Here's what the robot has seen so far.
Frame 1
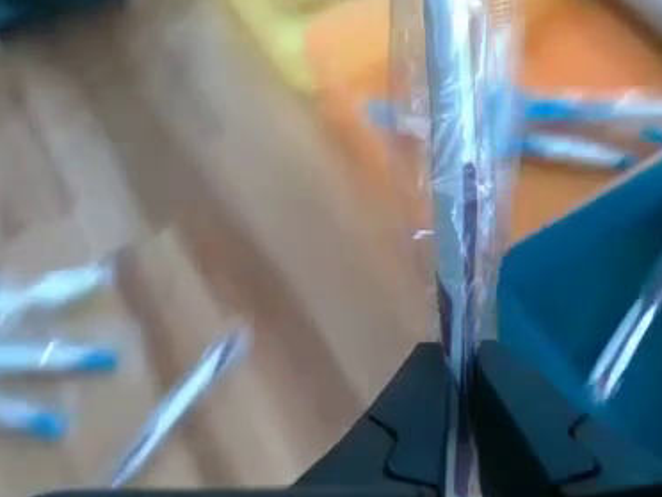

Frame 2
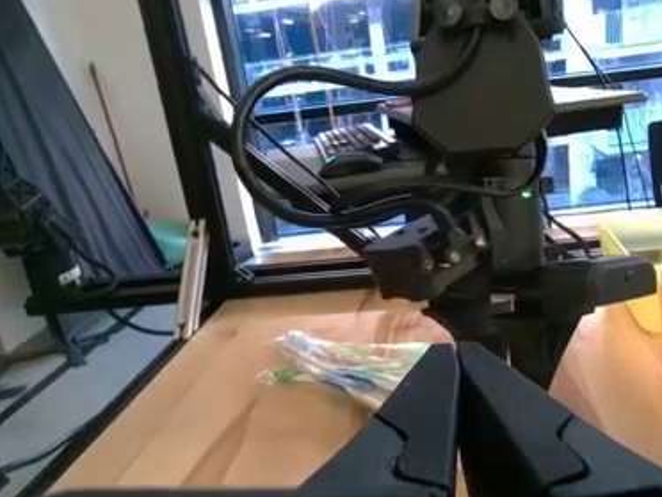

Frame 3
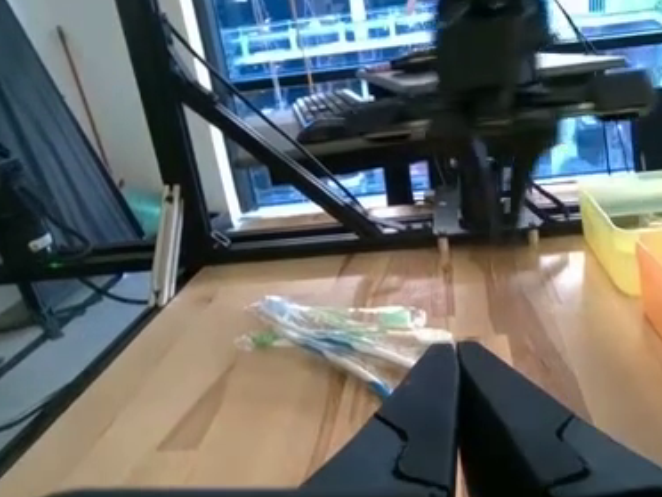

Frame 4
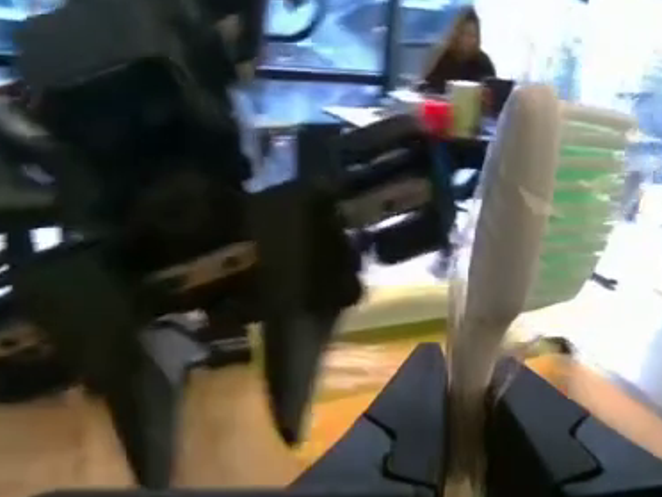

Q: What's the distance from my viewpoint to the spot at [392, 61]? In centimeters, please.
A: 357.1 centimeters
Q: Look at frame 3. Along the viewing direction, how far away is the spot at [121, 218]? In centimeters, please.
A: 333.5 centimeters
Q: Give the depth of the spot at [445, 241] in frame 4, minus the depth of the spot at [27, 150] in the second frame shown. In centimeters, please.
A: -251.0 centimeters
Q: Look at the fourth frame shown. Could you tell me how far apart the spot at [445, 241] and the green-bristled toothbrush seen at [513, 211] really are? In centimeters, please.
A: 14.2 centimeters
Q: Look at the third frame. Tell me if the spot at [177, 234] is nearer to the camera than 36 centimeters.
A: no
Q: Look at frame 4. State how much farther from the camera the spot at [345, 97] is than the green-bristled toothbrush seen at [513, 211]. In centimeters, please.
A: 348.8 centimeters
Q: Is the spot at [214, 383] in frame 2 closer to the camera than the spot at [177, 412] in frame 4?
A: no
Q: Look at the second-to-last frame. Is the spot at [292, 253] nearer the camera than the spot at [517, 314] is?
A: no
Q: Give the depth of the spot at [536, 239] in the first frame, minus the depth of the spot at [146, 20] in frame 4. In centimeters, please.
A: 8.2 centimeters
